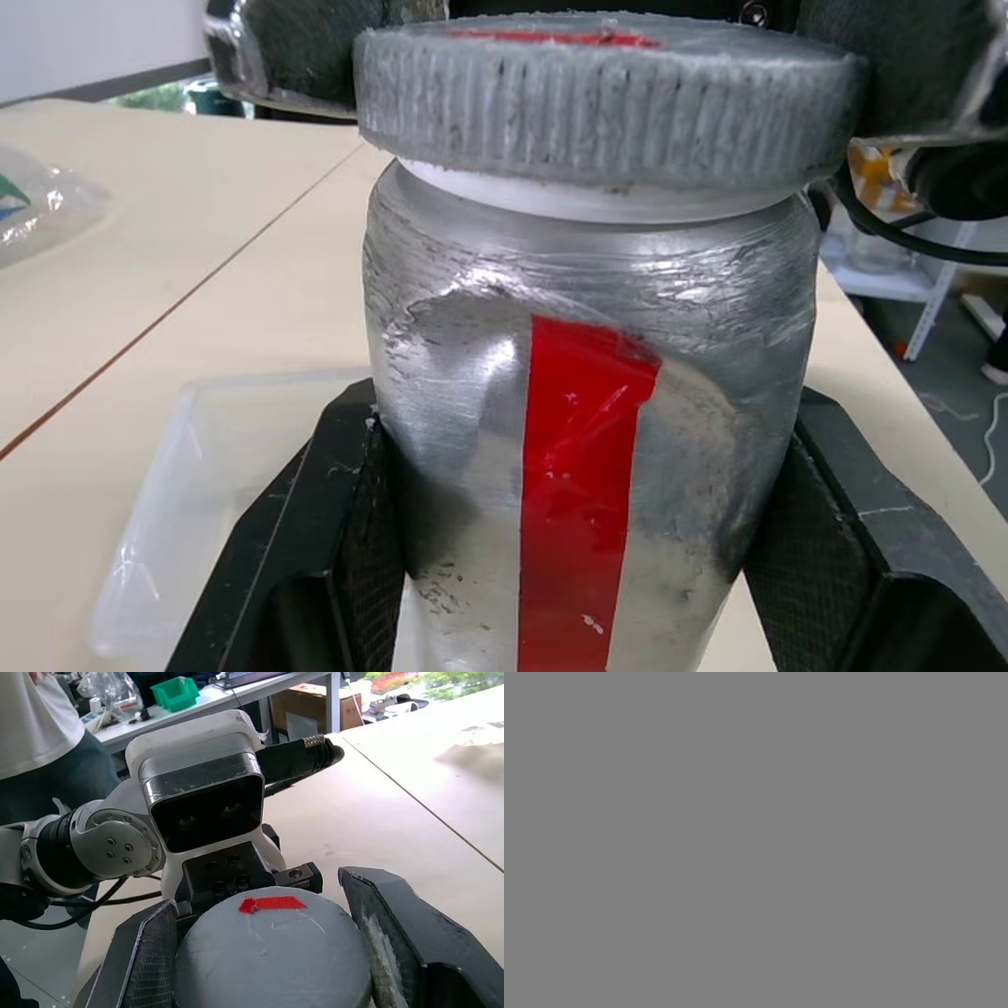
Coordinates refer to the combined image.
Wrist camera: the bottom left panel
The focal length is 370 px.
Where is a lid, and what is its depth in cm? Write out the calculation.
Location: (273, 975)
Edges: (175, 995), (368, 960)
Apparent span = sqrt((368 - 175)**2 + (995 - 960)**2) = 196 px
Actual span ~ 4.4 cm
Depth = focal length * actual span / apparent span = 370 * 4.4 / 196 = 8.3 cm
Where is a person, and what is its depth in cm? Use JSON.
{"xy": [15, 723], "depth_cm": 93.9}
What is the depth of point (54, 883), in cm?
29.0
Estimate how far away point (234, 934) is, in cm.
9.3
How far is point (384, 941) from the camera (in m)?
0.073
